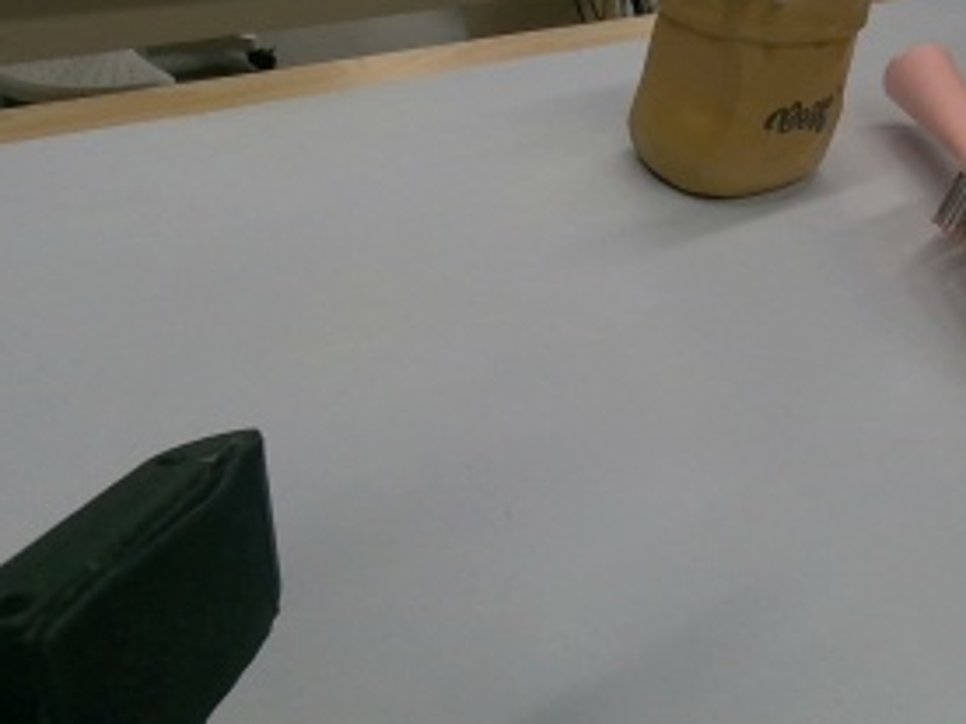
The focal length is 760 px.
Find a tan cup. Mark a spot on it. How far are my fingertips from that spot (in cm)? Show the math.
Where the fingertips would meet: at (629, 459), depth ≈ 11.4 cm
Tan cup: at (736, 110), depth ≈ 27.7 cm
Ahead = object depth − fingertip depth = 27.7 − 11.4 = 16.3 cm
Right of the fingertips ≈ 5.3 cm
Down from the fingertips ≈ -11.7 cm
Straight-line distance = √(ahead² + right² + down²) = √(16.3² + 5.3² + (-11.7)²) = 20.8 cm
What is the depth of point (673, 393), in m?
0.217
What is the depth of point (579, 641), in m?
0.158
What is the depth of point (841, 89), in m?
0.296
